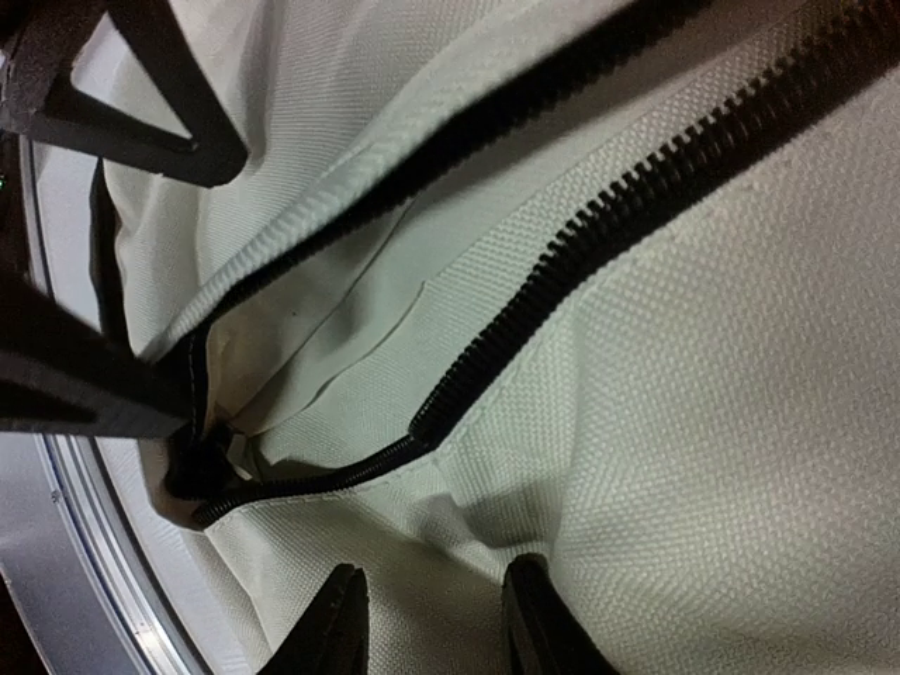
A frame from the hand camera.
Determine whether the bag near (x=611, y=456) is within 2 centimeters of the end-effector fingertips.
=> no
